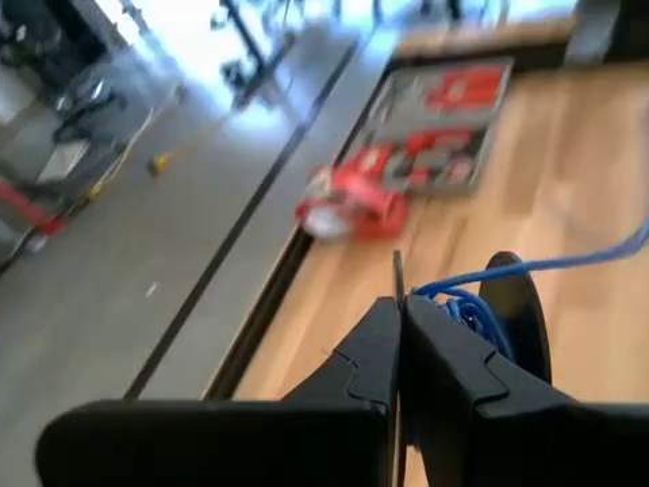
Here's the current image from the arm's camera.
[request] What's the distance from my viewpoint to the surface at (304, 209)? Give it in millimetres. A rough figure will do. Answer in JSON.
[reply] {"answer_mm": 566}
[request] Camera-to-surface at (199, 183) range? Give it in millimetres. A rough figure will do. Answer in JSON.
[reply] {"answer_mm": 2681}
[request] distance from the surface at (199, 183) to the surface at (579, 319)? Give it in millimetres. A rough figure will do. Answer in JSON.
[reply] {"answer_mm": 2522}
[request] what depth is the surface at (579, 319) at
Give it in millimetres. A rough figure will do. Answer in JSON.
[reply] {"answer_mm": 404}
